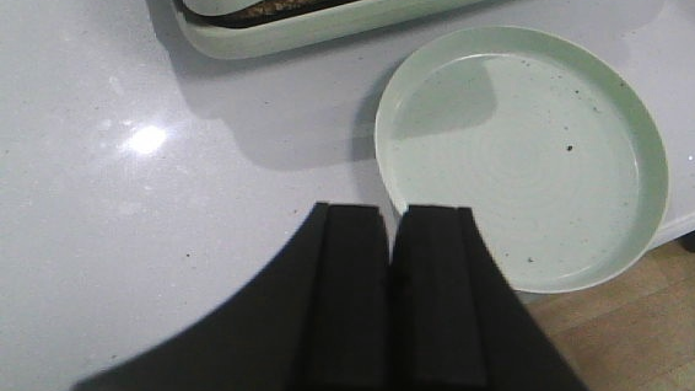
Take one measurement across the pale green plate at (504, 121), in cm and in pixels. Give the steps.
Physical size ≈ 18.1 cm
Edges: (398, 69), (651, 235)
Size in the image = √((651 - 398)² + (235 - 69)²) = 303 px
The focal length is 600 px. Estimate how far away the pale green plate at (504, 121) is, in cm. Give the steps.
Distance = focal length × physical size / size in the image = 600 × 18.1 / 303 = 35.8 cm
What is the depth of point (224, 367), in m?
0.07
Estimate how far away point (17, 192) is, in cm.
34.2
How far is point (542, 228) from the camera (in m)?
0.36
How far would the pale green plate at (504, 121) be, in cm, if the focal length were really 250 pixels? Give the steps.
Distance = focal length × physical size / size in the image = 250 × 18.1 / 303 = 14.9 cm
